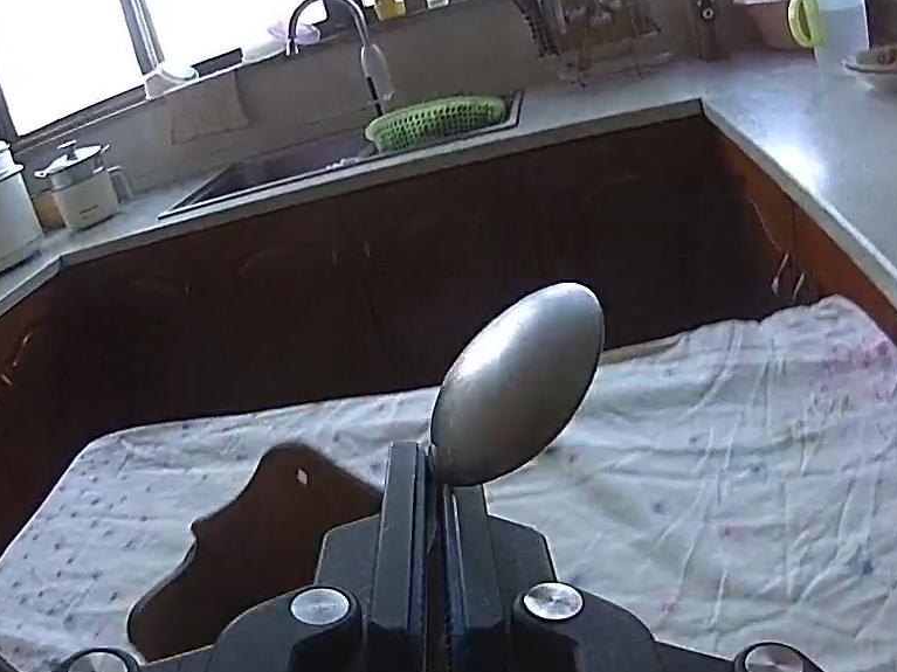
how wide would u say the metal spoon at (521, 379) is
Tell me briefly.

My estimate is 20 mm.

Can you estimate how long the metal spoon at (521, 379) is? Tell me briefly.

Roughly 36 mm.

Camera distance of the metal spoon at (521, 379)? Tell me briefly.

Around 104 mm.

